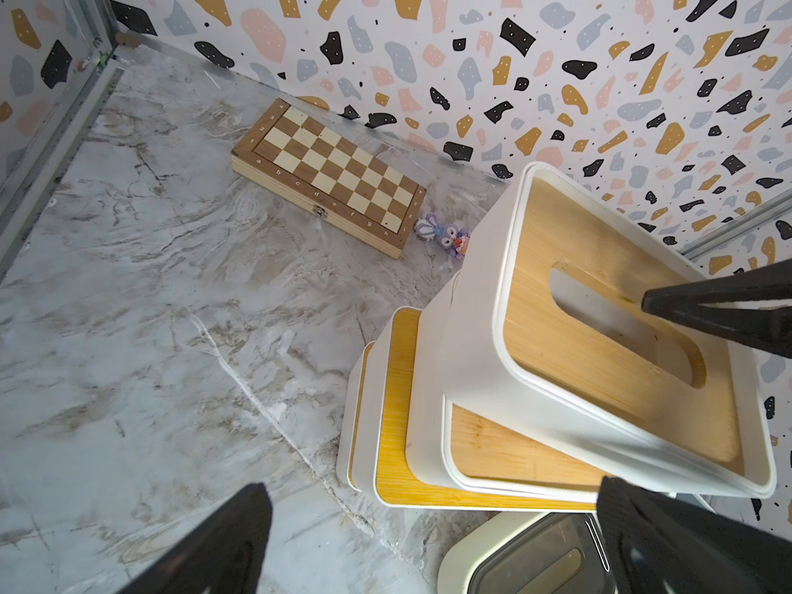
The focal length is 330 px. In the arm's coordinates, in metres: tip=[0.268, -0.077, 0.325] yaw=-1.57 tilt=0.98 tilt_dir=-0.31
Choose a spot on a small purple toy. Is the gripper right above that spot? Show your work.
Small purple toy: pixel (430, 227)
Going straight down, the gripper lands at: (313, 484)
Gap right in the picture ≈ 0.118 m
Gap up in the picture ≈ 0.328 m
Picture right, in the arm's axes = (cos(yaw), sin(yaw)) = (cos(-1.57), sin(-1.57)) = (0.001, -1.000)
Picture up, in the arm's axes = (-sin(yaw), cos(yaw)) = (1.000, 0.001)
Move = gap right · picture right + gap up · picture up = 0.118 · (0.001, -1.000) + 0.328 · (1.000, 0.001) = (0.328, -0.118) m
Goal = tip + move = (0.268, -0.077) + (0.328, -0.118) = (0.596, -0.195) m
Length of the move = √(0.328² + (-0.118)²) = 0.349 m
Lined up (within 0.02 m)? 0.349 ≥ 0.02, so no
